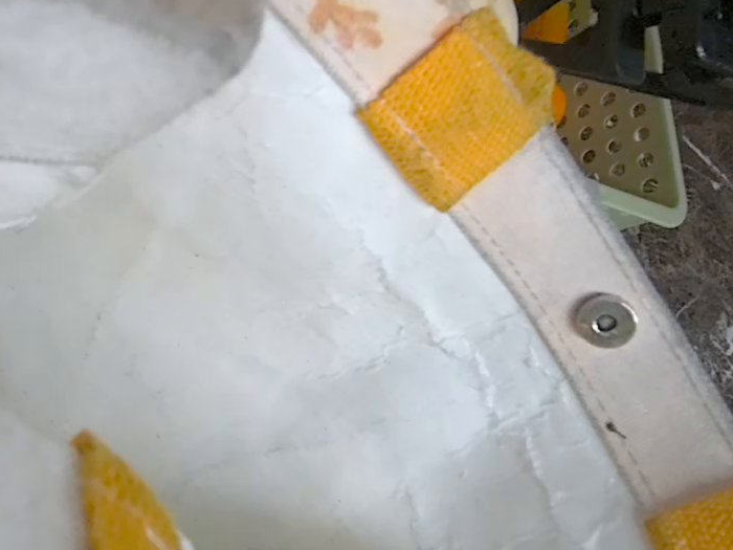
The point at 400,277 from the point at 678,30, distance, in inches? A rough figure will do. 7 inches
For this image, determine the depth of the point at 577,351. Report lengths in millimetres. 219 millimetres
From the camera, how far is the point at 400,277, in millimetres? 204 millimetres
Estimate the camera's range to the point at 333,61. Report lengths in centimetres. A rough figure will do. 16 centimetres
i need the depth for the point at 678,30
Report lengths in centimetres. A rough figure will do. 32 centimetres
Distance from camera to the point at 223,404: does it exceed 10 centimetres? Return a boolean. true
